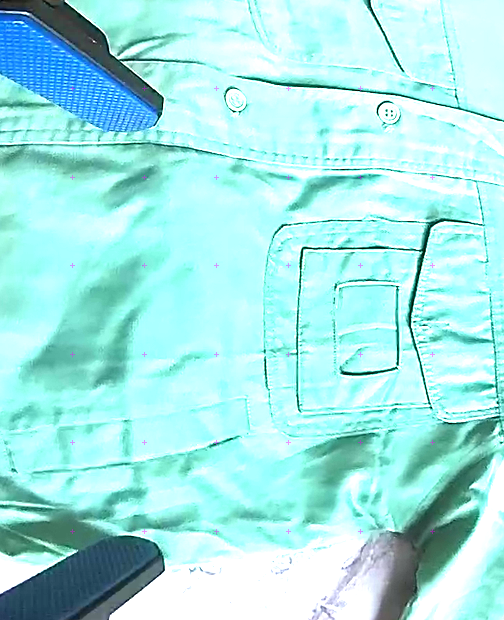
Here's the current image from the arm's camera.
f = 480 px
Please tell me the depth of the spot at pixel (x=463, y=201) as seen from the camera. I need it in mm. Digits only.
300
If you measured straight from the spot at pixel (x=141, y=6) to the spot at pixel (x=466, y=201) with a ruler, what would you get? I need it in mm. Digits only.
268
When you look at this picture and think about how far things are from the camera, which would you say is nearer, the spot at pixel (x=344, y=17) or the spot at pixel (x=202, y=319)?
spot at pixel (x=202, y=319)
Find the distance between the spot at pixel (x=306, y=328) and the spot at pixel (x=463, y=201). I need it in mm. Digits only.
141
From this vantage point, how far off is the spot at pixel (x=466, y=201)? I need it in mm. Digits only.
300
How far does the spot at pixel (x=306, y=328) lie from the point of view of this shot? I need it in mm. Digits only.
294
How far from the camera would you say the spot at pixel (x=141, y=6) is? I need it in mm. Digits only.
286
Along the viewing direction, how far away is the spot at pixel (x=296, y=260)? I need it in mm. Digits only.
296
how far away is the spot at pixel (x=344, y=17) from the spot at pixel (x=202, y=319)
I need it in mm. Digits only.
257
